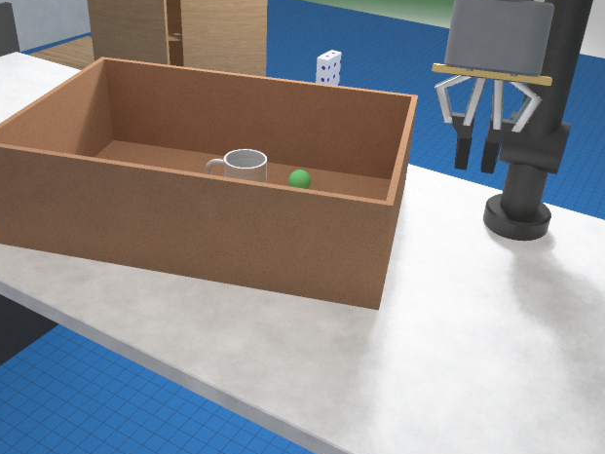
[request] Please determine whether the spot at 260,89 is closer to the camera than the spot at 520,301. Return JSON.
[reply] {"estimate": false}
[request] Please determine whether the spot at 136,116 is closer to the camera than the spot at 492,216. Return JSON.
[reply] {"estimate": false}
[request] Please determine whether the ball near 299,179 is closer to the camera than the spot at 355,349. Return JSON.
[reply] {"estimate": false}
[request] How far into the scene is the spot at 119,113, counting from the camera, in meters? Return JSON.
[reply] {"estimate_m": 1.34}
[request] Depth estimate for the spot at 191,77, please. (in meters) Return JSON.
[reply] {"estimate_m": 1.26}
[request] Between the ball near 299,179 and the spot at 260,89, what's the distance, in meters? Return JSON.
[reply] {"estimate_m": 0.19}
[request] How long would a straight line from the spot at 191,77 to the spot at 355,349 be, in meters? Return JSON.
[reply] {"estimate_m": 0.64}
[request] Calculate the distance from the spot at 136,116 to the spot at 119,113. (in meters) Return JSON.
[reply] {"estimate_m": 0.04}
